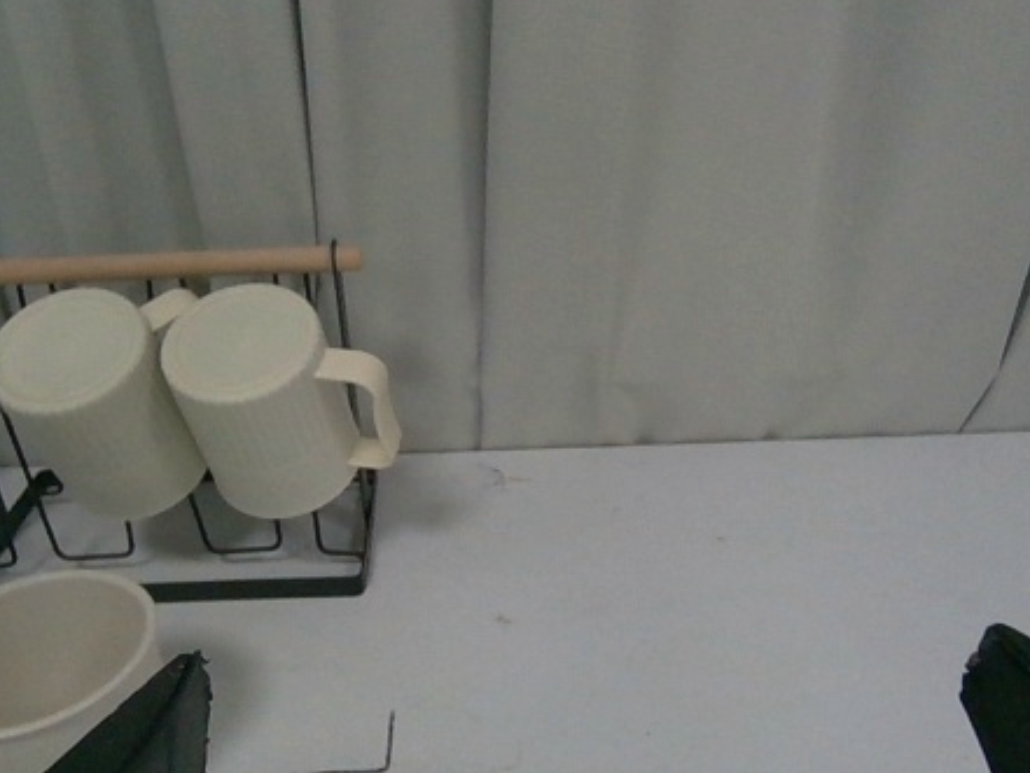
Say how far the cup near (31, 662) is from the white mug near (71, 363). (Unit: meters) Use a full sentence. The 3D distance between the cup near (31, 662) and the white mug near (71, 363) comes to 0.134m.
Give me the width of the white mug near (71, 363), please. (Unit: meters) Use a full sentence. From the image, the width of the white mug near (71, 363) is estimated at 0.069m.
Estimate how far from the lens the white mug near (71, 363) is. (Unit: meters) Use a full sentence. The range from the camera to the white mug near (71, 363) is 0.423m.
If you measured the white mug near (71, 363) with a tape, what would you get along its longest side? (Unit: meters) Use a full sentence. The real-world length of the white mug near (71, 363) comes to approximately 0.115m.
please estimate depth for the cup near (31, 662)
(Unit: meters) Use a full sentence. In camera coordinates, the cup near (31, 662) has a depth of 0.406m.
